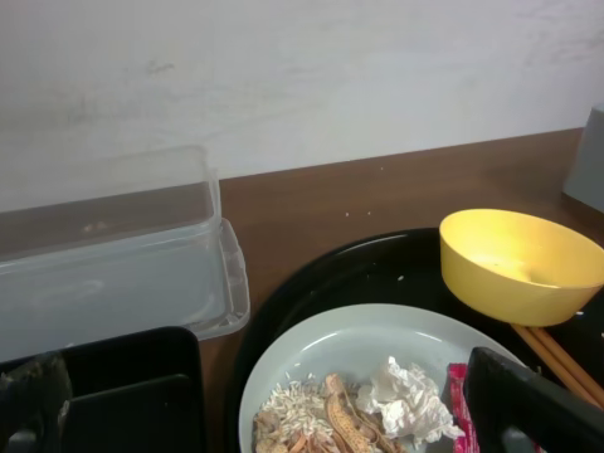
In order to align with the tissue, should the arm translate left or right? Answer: That's right.
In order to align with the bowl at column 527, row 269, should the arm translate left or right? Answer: That's right.
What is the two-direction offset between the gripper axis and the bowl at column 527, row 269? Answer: It's 22.5 cm right and 11.7 cm down in the gripper's frame.
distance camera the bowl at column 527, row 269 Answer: Roughly 35.4 cm from the viewpoint.
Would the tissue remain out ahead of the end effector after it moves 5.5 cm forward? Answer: yes
